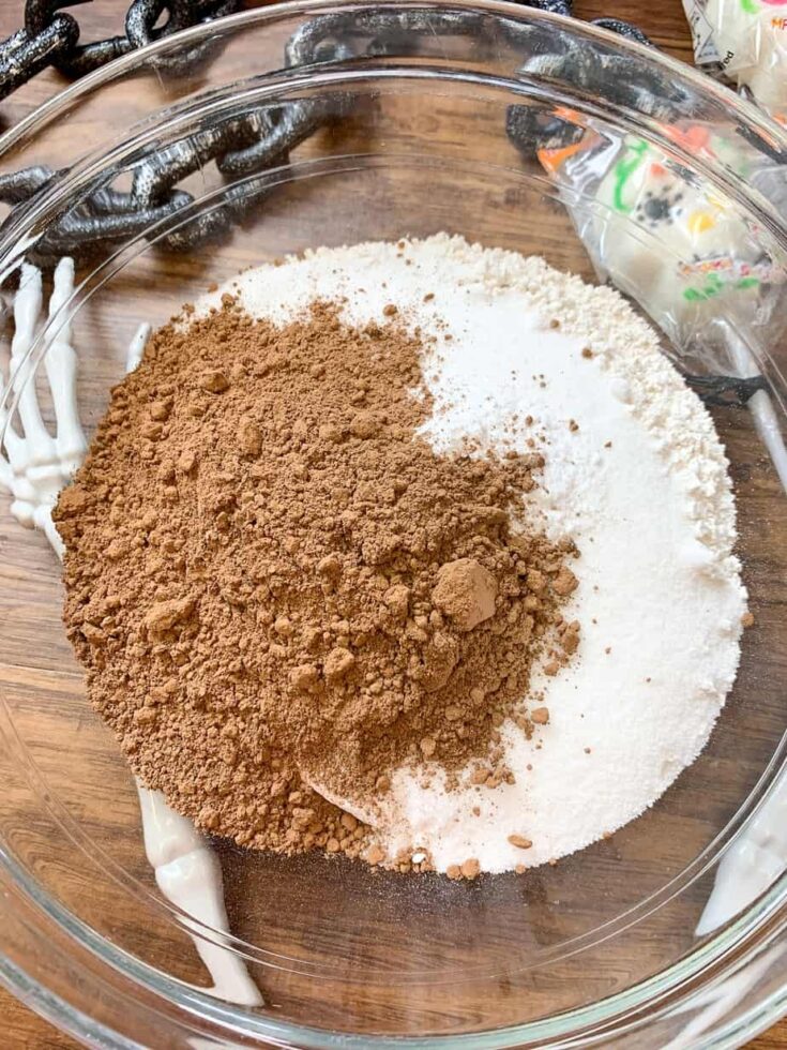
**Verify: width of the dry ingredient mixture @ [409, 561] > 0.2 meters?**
no

